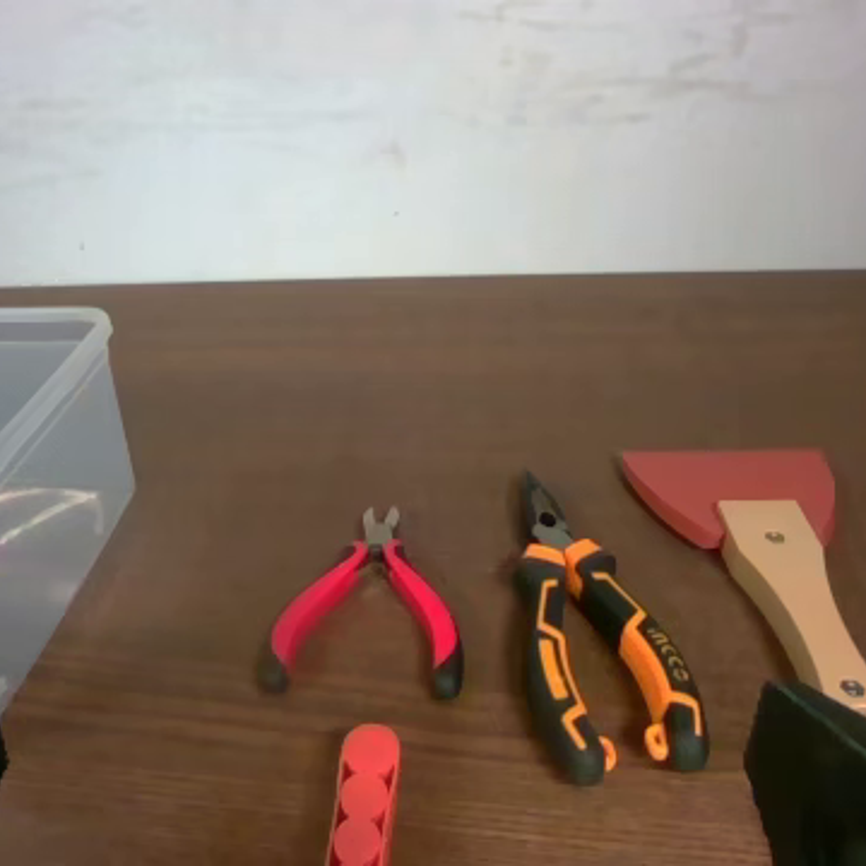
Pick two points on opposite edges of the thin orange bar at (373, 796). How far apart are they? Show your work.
Physical span ≈ 1.8 cm
Edge pixels: (337, 792), (396, 799)
Apparent span = √((396 − 337)² + (799 − 792)²) = 59 px
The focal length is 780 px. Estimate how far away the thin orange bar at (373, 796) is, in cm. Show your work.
Depth = focal length × physical span ÷ apparent span = 780 × 1.8 ÷ 59 = 23.8 cm
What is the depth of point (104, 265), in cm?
66.8
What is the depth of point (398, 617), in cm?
32.8
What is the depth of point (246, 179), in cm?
60.7
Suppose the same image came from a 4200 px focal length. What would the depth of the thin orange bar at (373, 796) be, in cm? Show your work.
Depth = focal length × physical span ÷ apparent span = 4200 × 1.8 ÷ 59 = 128.1 cm
